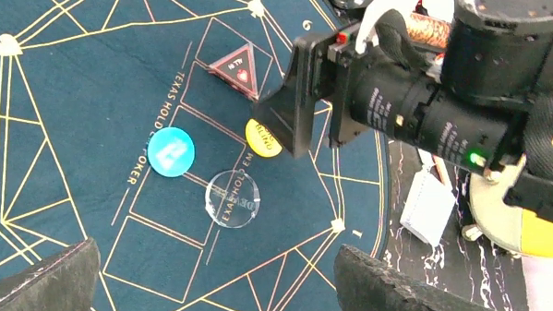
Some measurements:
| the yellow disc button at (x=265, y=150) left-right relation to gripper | right |
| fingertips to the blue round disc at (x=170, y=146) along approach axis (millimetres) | 217 |
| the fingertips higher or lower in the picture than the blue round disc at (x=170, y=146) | lower |
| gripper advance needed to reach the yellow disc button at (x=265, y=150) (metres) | 0.250 |
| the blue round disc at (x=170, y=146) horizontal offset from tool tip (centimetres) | left: 4.7 |
